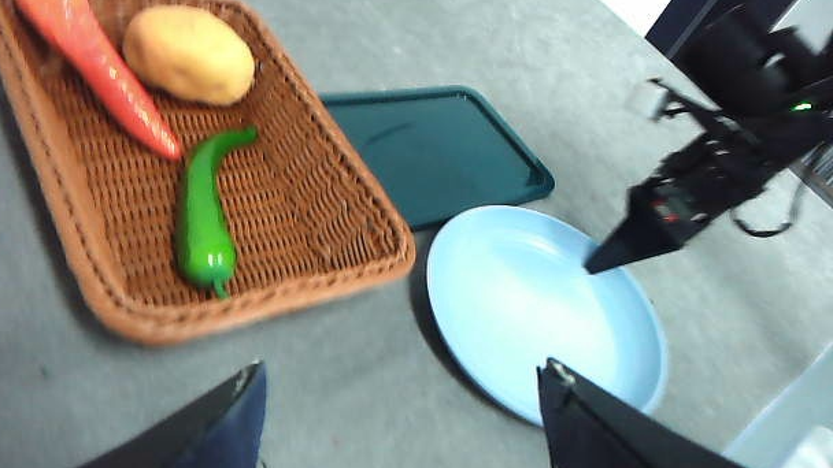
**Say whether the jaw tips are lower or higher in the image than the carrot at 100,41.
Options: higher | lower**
lower

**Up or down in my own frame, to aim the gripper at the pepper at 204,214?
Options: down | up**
down

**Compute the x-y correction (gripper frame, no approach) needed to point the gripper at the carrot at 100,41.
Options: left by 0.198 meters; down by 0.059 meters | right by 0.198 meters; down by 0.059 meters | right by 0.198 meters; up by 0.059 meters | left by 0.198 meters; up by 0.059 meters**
left by 0.198 meters; up by 0.059 meters

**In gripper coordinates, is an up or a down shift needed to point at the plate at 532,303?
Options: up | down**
down

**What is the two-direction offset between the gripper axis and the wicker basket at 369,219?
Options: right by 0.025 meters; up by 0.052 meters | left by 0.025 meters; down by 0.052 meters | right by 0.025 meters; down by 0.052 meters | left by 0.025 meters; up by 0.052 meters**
left by 0.025 meters; down by 0.052 meters

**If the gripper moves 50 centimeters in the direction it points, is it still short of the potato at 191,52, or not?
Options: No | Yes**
No

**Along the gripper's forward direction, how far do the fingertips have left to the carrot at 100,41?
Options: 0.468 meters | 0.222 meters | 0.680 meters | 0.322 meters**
0.322 meters

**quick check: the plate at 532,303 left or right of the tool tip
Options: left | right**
right

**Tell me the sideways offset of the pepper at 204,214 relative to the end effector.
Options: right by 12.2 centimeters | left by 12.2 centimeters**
left by 12.2 centimeters

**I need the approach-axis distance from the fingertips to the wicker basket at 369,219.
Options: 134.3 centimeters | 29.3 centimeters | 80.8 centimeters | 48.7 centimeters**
29.3 centimeters

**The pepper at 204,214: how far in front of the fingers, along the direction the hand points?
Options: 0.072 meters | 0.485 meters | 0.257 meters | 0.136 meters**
0.257 meters

